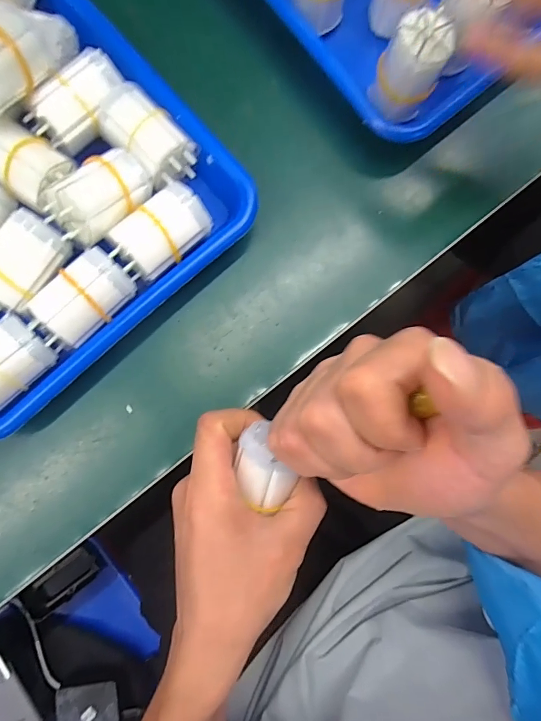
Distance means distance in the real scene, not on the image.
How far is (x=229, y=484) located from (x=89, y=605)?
0.490 m

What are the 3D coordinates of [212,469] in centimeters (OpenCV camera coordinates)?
(-3.1, 5.9, 21.9)

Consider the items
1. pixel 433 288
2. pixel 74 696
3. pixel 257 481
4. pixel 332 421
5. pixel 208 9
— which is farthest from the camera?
pixel 433 288

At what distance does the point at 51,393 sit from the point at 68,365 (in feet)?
0.070

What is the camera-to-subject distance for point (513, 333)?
63.0 cm

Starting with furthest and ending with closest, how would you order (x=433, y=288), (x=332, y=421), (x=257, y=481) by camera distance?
(x=433, y=288) → (x=257, y=481) → (x=332, y=421)

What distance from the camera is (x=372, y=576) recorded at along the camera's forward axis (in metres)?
0.360

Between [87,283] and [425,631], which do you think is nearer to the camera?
[87,283]

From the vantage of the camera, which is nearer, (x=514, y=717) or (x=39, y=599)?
(x=514, y=717)

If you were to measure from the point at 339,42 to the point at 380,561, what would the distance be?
426 mm

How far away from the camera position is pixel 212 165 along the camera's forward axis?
28.2cm

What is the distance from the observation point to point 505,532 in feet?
0.769

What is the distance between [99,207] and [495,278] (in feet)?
1.813

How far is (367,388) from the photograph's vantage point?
0.142 m

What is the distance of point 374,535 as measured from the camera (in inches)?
15.29

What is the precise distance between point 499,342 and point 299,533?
580 millimetres

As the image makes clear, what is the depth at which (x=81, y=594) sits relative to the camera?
0.558 metres

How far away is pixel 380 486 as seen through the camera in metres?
0.197

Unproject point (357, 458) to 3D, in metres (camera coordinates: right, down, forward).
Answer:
(0.035, 0.039, 0.162)

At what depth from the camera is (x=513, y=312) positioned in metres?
0.604

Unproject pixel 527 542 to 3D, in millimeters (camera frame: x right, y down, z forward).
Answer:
(153, 109, 241)

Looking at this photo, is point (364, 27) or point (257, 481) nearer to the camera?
point (257, 481)
